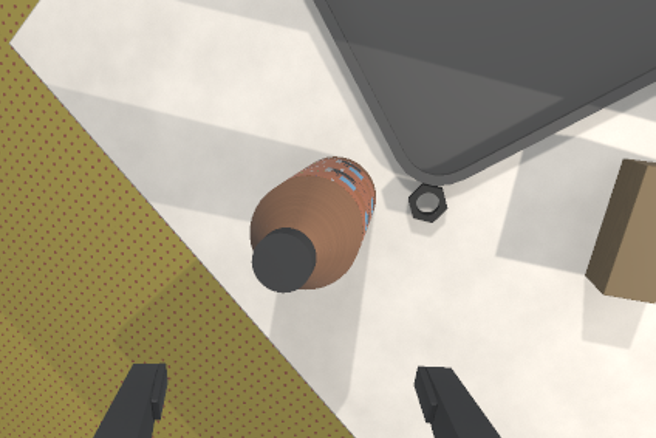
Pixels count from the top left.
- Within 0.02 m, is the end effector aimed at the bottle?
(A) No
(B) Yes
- (A) No
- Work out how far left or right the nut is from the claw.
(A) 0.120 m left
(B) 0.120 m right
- (B) 0.120 m right
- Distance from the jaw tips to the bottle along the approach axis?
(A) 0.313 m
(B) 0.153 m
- (B) 0.153 m
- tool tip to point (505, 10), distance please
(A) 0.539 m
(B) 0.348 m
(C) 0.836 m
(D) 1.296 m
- (B) 0.348 m
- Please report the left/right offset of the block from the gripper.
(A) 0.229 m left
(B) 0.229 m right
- (B) 0.229 m right
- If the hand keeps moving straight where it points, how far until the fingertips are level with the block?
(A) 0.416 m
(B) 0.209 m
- (B) 0.209 m
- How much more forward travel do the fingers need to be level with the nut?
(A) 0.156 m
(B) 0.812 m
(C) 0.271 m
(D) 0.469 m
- (C) 0.271 m
